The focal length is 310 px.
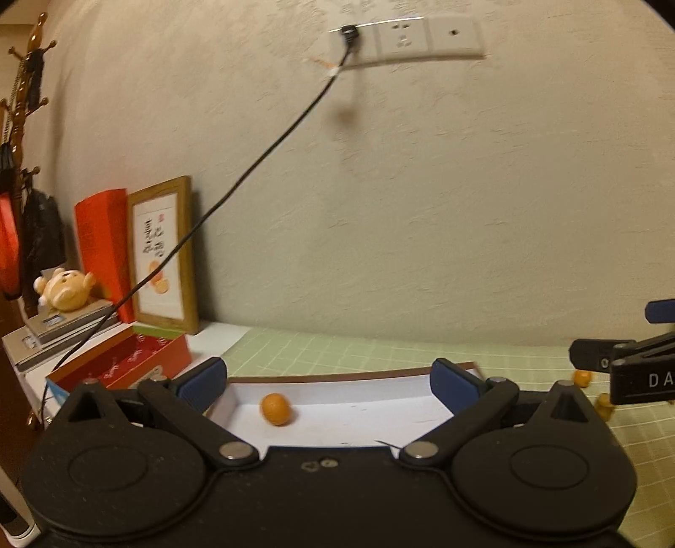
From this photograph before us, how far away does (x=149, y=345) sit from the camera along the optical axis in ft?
1.819

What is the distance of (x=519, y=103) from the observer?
36.9 cm

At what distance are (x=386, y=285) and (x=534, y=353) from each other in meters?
0.288

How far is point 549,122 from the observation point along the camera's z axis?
359 millimetres

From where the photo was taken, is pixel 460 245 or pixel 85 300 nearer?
pixel 460 245

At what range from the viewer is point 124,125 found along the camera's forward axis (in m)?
0.672

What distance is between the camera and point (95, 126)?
28.60 inches

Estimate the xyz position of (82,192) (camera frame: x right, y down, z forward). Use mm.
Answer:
(-905, -340, 838)

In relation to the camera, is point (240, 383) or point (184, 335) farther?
point (184, 335)

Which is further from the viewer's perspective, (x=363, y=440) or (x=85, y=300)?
(x=85, y=300)

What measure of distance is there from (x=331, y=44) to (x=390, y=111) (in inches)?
6.74

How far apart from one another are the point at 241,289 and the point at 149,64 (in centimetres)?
67.7

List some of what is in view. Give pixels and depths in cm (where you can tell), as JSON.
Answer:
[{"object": "round orange fruit", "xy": [275, 409], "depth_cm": 35.1}, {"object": "plush toy", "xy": [63, 289], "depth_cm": 61.8}, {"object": "tall red package", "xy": [101, 249], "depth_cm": 69.1}, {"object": "black cable", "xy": [231, 192]}, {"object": "open red box", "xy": [122, 362], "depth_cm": 52.3}]

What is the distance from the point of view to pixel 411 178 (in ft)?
1.564

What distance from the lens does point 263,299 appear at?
653 mm

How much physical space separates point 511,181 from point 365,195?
24.7 centimetres

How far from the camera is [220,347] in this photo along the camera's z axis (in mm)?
579

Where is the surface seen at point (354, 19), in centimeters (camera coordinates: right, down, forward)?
(4.0, -47.4, 40.7)
